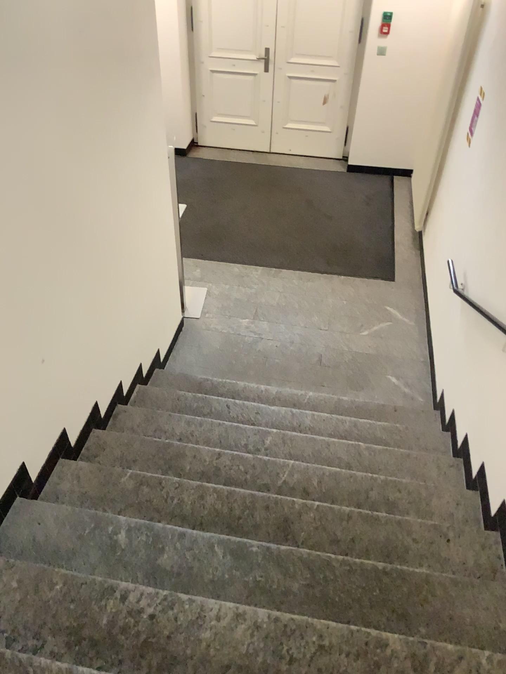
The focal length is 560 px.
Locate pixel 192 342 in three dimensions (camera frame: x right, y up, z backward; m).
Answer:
(-0.45, -0.09, -4.24)

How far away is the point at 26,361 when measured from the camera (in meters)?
2.13

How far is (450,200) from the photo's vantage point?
384cm

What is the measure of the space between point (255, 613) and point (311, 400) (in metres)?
1.98

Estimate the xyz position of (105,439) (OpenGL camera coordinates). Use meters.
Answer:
(-0.74, -0.55, -2.81)

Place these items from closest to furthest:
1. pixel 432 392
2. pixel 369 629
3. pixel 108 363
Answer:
pixel 369 629 < pixel 108 363 < pixel 432 392

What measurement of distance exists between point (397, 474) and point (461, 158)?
7.33 ft

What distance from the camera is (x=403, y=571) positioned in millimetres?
2016

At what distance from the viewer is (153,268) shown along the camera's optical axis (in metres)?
3.51

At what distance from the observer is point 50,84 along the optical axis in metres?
2.03

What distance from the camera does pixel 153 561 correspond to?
6.57 ft

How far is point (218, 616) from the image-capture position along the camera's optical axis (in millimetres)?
1714

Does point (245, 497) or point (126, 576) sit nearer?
point (126, 576)

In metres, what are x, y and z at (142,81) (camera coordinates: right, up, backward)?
(-0.57, 1.29, -2.90)

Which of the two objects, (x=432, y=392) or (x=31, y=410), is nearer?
(x=31, y=410)

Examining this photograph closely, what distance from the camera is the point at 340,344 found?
428 cm

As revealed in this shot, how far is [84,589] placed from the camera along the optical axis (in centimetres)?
177

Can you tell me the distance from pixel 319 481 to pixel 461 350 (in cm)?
123

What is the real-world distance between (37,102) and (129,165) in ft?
3.12

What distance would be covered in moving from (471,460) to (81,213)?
2193 mm

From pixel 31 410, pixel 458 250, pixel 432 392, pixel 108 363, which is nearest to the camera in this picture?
pixel 31 410

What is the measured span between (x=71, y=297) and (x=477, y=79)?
3.06 m

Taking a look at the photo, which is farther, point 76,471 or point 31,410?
point 76,471
